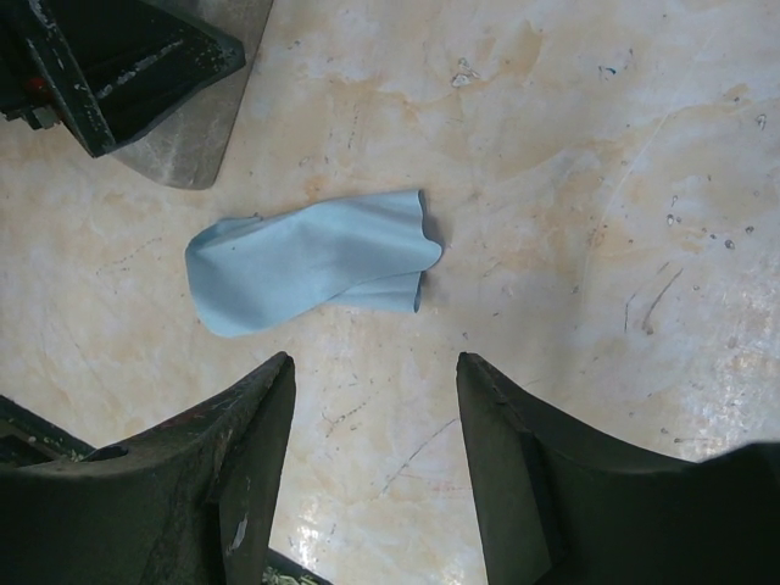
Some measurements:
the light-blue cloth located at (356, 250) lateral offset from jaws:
1.2 cm left.
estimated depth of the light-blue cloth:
22.6 cm.
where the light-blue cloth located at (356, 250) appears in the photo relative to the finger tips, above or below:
Above.
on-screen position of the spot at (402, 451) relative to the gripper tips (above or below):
Below.
